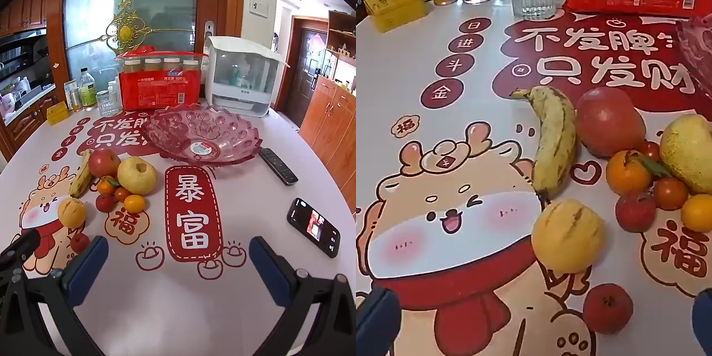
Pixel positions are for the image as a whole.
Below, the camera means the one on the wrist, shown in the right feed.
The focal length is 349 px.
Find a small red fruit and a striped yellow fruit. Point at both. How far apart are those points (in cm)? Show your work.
Small red fruit: at (607, 308), depth ≈ 21.6 cm
Striped yellow fruit: at (569, 236), depth ≈ 22.7 cm
Difference across the image ≈ 5.3 cm
Depth difference = 22.7 − 21.6 = 1.1 cm
Total distance = √(difference across the image² + depth difference²) = √(5.3² + 1.1²) = 5.4 cm
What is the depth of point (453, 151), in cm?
35.0
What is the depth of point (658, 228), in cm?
28.3
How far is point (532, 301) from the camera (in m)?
0.250
